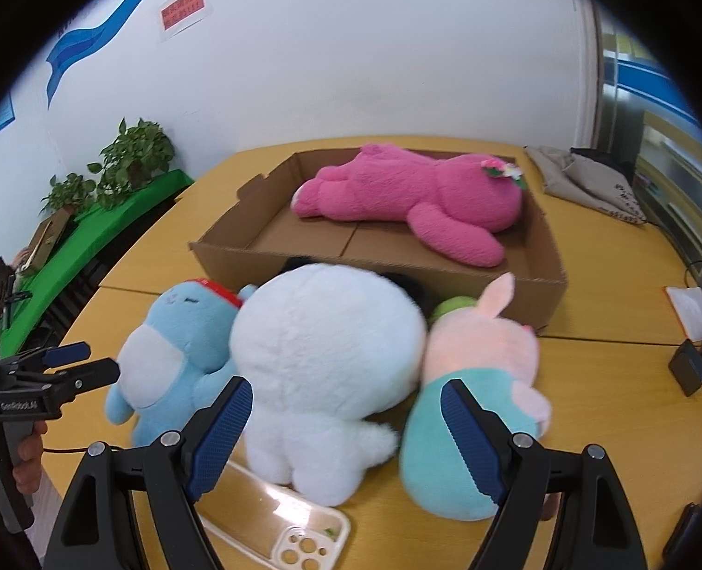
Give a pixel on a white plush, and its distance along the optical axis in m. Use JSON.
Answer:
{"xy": [325, 366], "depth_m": 0.170}

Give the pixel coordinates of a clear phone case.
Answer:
(279, 523)

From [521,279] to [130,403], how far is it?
1.273 feet

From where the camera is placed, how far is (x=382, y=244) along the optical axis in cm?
40.4

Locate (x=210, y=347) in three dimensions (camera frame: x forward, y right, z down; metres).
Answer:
(0.242, -0.133, 0.058)

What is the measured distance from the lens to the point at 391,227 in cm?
43.4

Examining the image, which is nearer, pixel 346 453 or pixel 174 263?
pixel 346 453

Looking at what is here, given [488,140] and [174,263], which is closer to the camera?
[174,263]

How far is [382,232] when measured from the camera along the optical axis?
42.7 cm

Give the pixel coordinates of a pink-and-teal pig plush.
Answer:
(478, 398)

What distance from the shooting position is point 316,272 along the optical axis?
21.0 centimetres

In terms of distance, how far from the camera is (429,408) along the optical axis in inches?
6.60

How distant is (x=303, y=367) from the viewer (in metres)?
0.170

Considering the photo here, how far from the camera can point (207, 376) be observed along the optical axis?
0.235 metres

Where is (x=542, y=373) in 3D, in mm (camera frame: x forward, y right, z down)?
(236, 199, 88)

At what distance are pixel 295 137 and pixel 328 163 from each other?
523mm

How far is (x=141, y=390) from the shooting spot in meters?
0.193

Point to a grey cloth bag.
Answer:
(585, 180)

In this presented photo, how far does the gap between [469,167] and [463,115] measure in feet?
2.003

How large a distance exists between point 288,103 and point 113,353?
0.933 meters

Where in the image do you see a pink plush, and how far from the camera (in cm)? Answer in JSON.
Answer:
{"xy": [413, 204], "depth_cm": 37.9}

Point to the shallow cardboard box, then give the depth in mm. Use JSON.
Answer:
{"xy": [232, 255], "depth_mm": 308}

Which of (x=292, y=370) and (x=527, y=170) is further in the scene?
(x=527, y=170)
